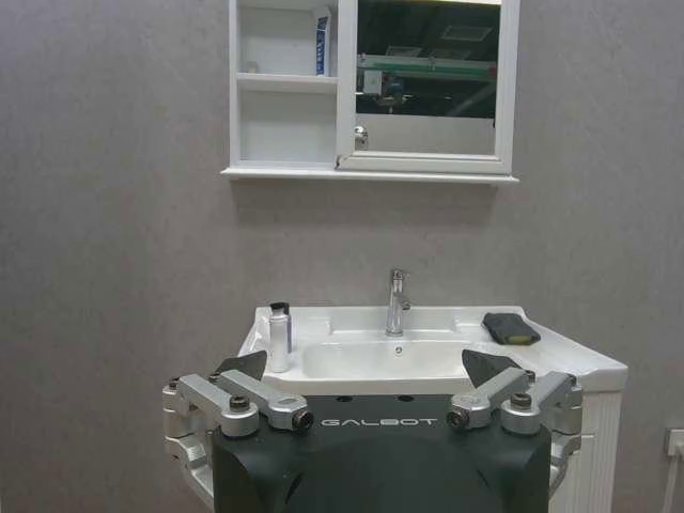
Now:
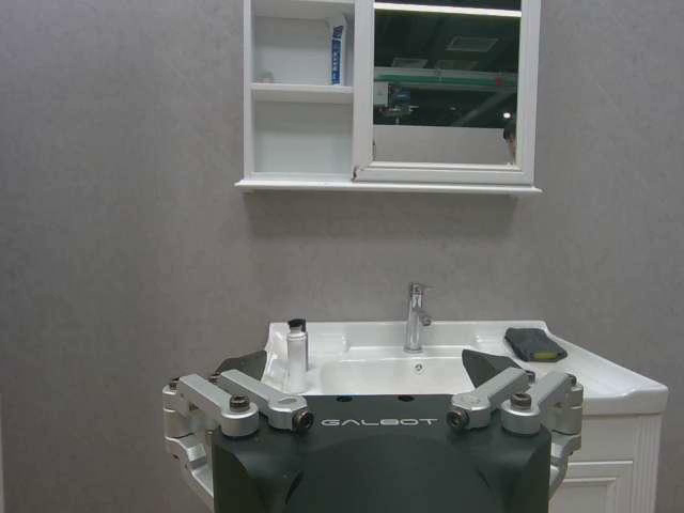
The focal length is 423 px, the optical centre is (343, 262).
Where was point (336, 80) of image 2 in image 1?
[320, 71]
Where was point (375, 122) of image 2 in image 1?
[359, 112]
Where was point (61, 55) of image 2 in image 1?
[48, 42]
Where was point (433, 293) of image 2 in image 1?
[414, 278]
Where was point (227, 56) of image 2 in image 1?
[213, 45]
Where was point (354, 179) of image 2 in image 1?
[337, 167]
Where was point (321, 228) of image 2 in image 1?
[306, 215]
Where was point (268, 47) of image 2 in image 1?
[254, 37]
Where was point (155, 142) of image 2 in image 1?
[143, 130]
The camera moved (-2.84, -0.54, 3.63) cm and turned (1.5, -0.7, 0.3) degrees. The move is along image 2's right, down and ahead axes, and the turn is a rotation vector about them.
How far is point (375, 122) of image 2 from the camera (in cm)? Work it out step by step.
Same point in image 1: (359, 112)
Lens distortion: small
With the camera's turn undone = (359, 112) rotated by (-1.5, 0.7, -0.3) degrees = (363, 124)
Shift in x = 363 - 375 = -12 px
Pixels from centre = 363 - 343 = 20 px
Depth = (focal length * move right - pixels from centre * move ahead) / shift = (423 * (-2.84) - 20 * 3.63) / (-12) = (-1201.32 - 72.6) / (-12) = -1273.92 / (-12) = 106.2 cm
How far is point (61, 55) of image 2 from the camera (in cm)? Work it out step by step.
Same point in image 1: (48, 42)
Lens distortion: small
With the camera's turn undone = (48, 42) rotated by (-1.5, 0.7, -0.3) degrees = (58, 59)
Shift in y = 59 - 55 = 4 px, too small to triangulate
Estimated depth ~ 103.6 cm
